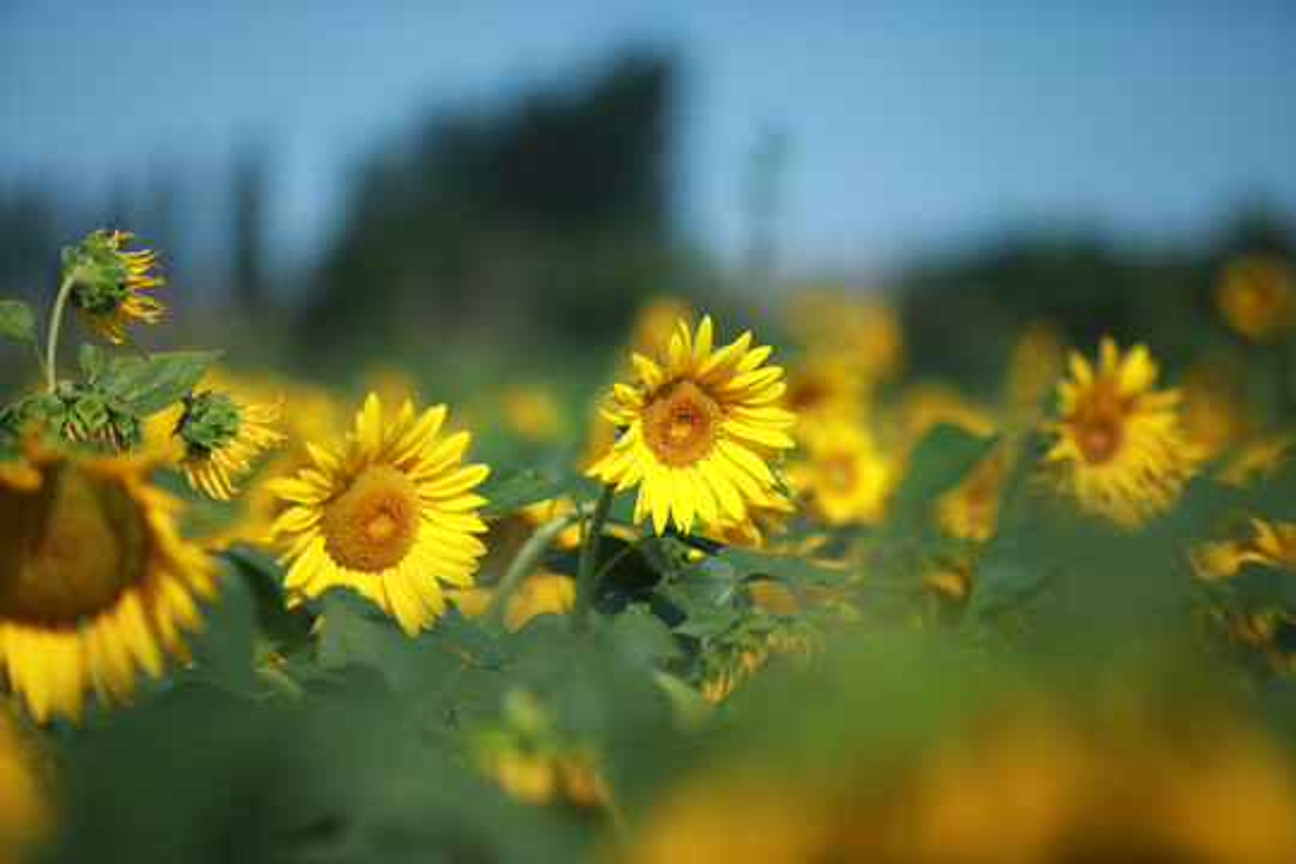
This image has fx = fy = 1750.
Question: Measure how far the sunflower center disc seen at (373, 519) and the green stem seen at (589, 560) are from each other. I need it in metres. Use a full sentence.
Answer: The direct distance between the sunflower center disc seen at (373, 519) and the green stem seen at (589, 560) works out to 0.17 m.

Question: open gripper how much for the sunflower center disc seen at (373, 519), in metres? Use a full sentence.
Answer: Width-wise, the sunflower center disc seen at (373, 519) comes in at 0.08 m.

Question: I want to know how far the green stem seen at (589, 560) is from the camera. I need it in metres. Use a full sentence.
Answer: The depth at the green stem seen at (589, 560) is 1.27 m.

